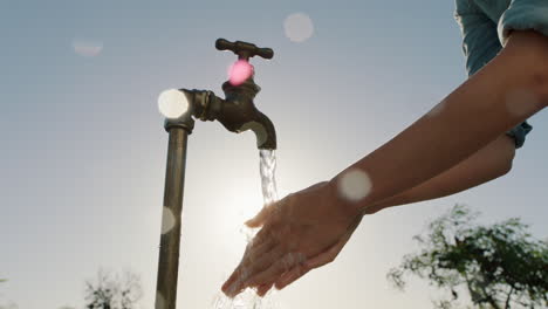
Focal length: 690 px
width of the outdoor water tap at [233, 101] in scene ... 0.103 m
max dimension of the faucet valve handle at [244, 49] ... 0.069 m
